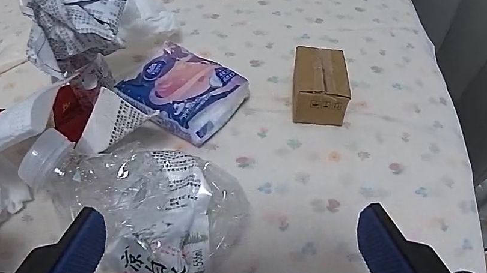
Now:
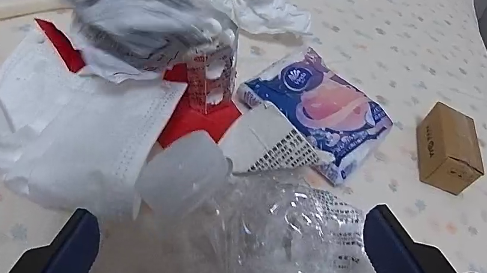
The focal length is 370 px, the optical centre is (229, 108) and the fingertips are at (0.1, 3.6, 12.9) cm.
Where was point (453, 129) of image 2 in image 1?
[309, 66]
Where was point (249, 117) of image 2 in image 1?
[97, 111]
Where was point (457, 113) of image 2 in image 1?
[318, 50]
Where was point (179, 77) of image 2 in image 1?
[66, 95]
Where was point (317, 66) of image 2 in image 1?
[174, 55]
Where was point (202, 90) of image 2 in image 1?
[88, 100]
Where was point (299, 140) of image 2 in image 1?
[131, 116]
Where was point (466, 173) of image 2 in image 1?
[331, 102]
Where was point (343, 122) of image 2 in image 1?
[187, 92]
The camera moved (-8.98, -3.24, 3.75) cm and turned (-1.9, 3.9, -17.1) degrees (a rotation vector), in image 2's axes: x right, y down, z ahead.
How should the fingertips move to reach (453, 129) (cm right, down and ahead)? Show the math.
Match in image 1: (309, 66)
Lens distortion: too large to triangulate
Depth by eye ≈ 18.8 cm
Right of the camera ≈ 13.1 cm
Down from the camera ≈ 1.3 cm
Offset = (right, down, depth) - fingertips = (13.1, 1.3, 18.8) - (0.1, 3.6, 12.9) = (13.0, -2.3, 5.9) cm
Between the fingers? no
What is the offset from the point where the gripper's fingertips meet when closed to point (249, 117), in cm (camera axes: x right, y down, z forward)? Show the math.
Match in image 1: (97, 111)
Lens distortion: small
Without the rotation = (97, 111) rotated by (1.9, -3.9, 17.1) degrees = (75, 55)
Parallax in x = 75 - 249 = -174 px
Pixels from centre = 75 - 229 = -154 px
Depth = (focal length · move right - pixels from centre · move ahead) / parallax = (370 · (-8.98) - (-154) · 3.75) / (-174) = (-3322.6 - (-577.5)) / (-174) = -2745.1 / (-174) = 15.8 cm
Right of the camera = (x - centre x) · depth / focal length = (249 - 229) · 15.8 / 370 = 0.9 cm
Down from the camera = (y - centre y) · depth / focal length = (117 - 108) · 15.8 / 370 = 0.4 cm
Offset = (right, down, depth) - fingertips = (0.9, 0.4, 15.8) - (0.1, 3.6, 12.9) = (0.8, -3.2, 2.9) cm
Between the fingers? no
